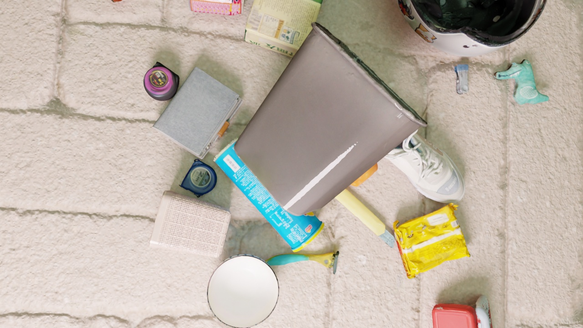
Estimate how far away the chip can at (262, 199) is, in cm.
71.4
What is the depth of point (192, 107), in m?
0.707
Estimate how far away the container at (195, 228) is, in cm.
68.7
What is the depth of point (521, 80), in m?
0.798
